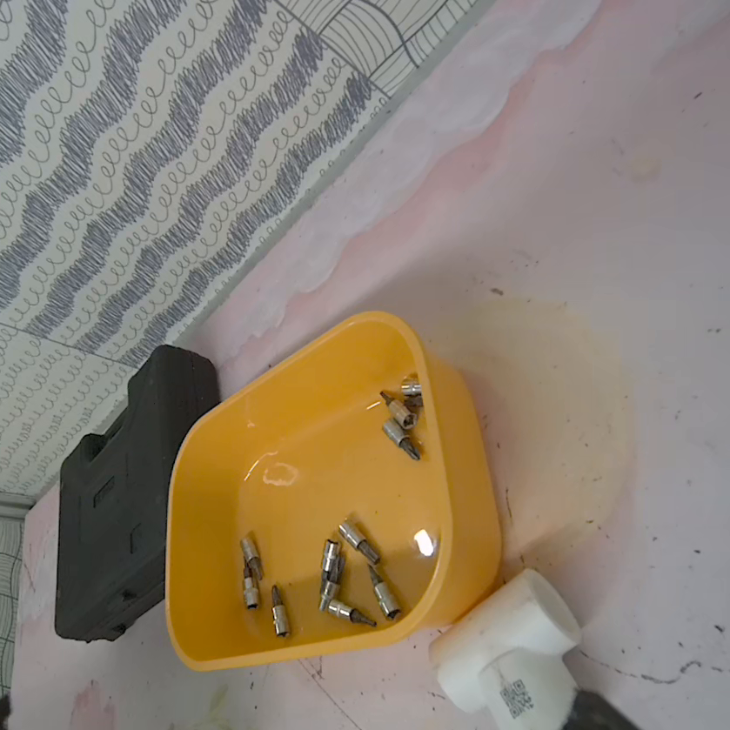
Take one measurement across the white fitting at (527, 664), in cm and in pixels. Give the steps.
Real span ~ 6.0 cm
Endpoints: (469, 712), (578, 624)
Span in the image = sqrt((578 - 469)**2 + (712 - 624)**2) = 140 px
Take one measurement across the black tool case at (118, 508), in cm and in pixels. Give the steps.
Real span ~ 26.9 cm
Endpoints: (81, 639), (165, 346)
Span in the image = sqrt((165 - 81)**2 + (639 - 346)**2) = 305 px
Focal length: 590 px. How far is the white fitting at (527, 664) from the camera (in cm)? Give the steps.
Distance from the camera = focal length * real span / span in the image = 590 * 6.0 / 140 = 25.3 cm
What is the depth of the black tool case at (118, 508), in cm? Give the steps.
Distance from the camera = focal length * real span / span in the image = 590 * 26.9 / 305 = 52.0 cm
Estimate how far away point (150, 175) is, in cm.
51.1
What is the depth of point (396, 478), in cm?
36.2
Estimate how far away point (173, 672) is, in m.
0.506
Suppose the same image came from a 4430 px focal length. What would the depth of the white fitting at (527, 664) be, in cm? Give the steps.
Distance from the camera = focal length * real span / span in the image = 4430 * 6.0 / 140 = 189.9 cm
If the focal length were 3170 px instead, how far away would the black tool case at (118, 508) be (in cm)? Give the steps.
Distance from the camera = focal length * real span / span in the image = 3170 * 26.9 / 305 = 279.6 cm
